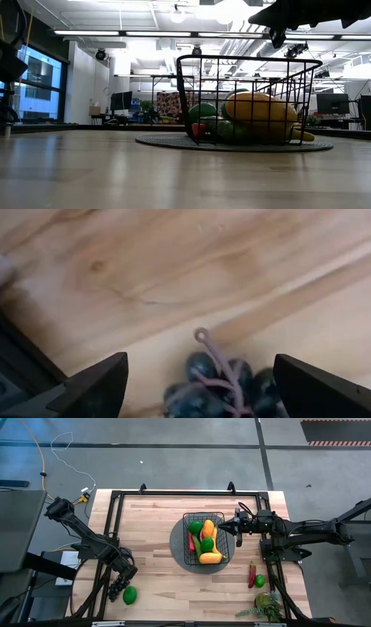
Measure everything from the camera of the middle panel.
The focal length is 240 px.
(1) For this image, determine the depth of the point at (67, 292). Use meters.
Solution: 0.115 m.
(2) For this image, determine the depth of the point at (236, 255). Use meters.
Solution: 0.117 m.
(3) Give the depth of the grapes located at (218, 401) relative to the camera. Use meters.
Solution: 0.119 m.
